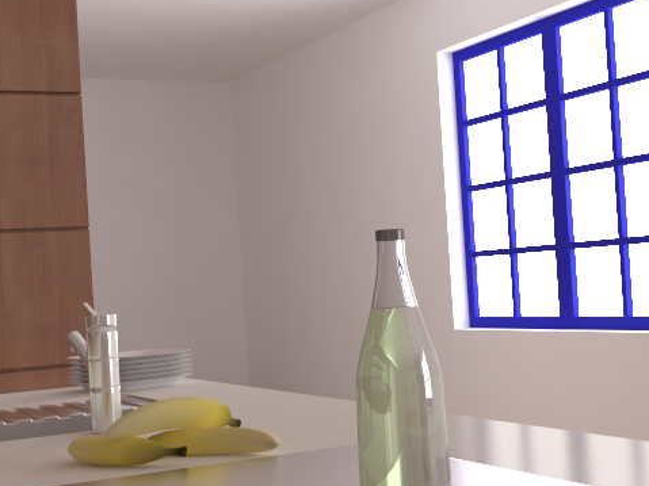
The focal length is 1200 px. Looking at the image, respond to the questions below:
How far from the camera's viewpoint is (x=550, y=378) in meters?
5.36

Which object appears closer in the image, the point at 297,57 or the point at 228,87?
the point at 297,57

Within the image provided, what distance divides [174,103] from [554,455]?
25.2 feet

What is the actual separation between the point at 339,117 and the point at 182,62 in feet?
4.50

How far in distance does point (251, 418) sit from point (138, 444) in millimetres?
437

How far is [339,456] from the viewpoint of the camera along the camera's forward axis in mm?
1325

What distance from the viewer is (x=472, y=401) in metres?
5.99

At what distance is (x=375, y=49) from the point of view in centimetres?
679

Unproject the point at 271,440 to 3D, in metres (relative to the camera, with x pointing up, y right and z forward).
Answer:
(-0.23, -0.06, 1.39)

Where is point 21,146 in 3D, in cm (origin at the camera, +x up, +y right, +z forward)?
(28, -87, 357)

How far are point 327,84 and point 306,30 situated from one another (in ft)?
1.21

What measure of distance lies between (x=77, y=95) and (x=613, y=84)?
2389 mm

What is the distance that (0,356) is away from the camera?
3518mm

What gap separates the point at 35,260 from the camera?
3.57m

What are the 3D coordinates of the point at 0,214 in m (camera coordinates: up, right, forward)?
(0.08, -0.92, 3.54)

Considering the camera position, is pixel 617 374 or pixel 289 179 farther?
pixel 289 179

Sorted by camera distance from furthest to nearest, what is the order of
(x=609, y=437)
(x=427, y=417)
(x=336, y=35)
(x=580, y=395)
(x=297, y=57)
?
(x=297, y=57)
(x=336, y=35)
(x=580, y=395)
(x=609, y=437)
(x=427, y=417)

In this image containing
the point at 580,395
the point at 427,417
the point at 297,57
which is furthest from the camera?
the point at 297,57

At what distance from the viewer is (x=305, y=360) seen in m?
7.88

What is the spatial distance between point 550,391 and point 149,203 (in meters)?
4.05

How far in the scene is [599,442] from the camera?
132 cm

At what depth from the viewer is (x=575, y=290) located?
17.6 feet
